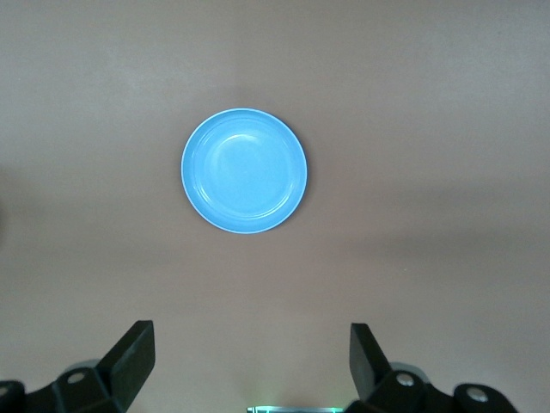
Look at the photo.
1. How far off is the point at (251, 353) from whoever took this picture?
25.0 inches
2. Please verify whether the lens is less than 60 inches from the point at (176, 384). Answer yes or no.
Yes
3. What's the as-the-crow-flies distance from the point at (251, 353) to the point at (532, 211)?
21.6 inches
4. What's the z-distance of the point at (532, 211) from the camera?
21.1 inches
